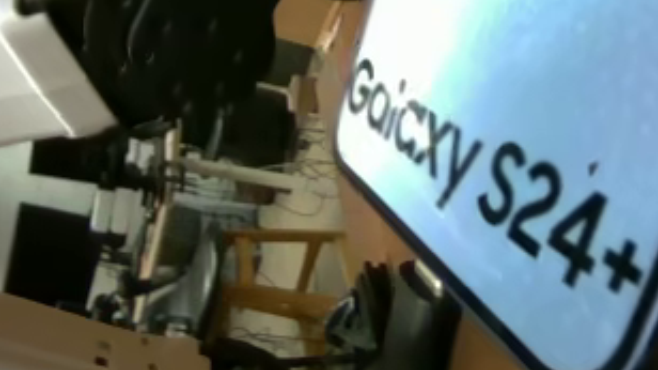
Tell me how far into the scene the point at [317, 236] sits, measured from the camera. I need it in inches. In camera coordinates, the point at [317, 236] has a depth of 89.0 inches.
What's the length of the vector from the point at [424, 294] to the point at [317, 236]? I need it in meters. distance from the point at [424, 294] to the point at [317, 236] is roughly 1.763 meters
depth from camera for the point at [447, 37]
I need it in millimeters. Along the camera's viewing axis, the point at [447, 37] is 82 millimeters out.
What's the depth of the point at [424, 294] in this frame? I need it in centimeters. In camera coordinates, the point at [424, 294] has a depth of 50.2 centimeters.
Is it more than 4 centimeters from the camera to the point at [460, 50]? Yep
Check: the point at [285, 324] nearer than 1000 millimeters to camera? Nope
